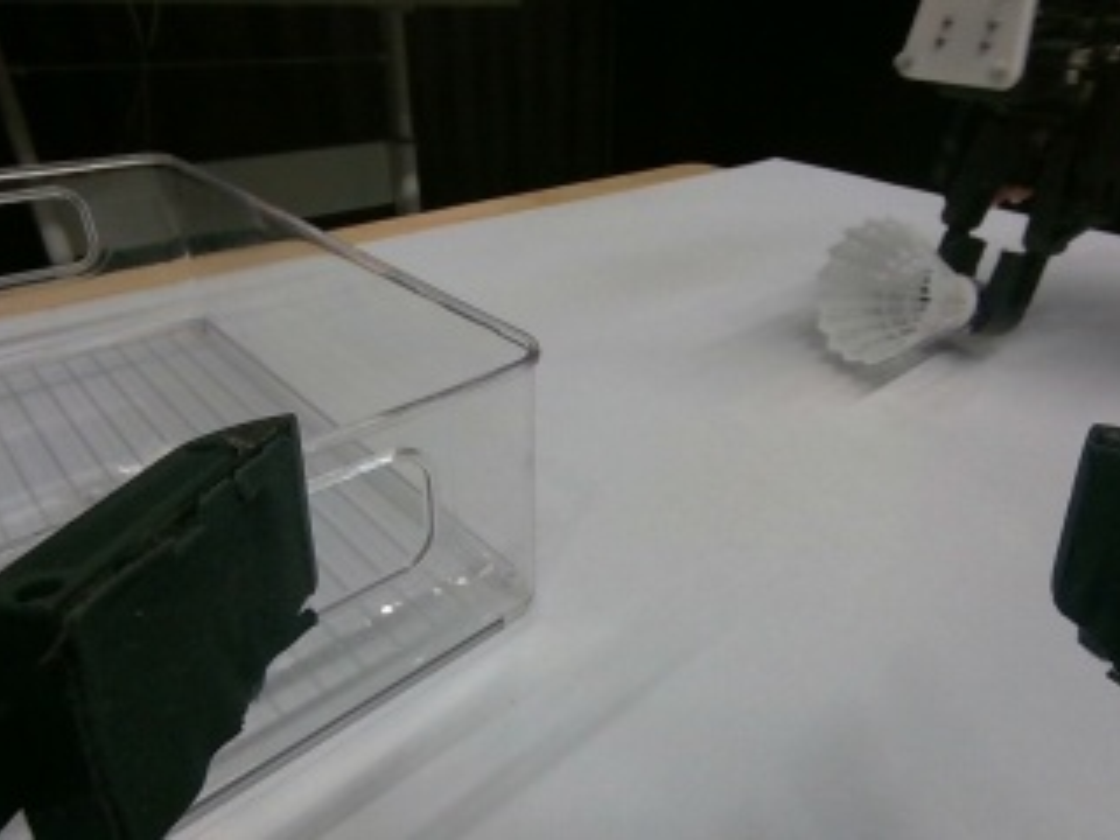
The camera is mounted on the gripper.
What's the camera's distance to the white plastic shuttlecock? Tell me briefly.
It's about 358 mm away.
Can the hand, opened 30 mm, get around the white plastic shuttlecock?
nope
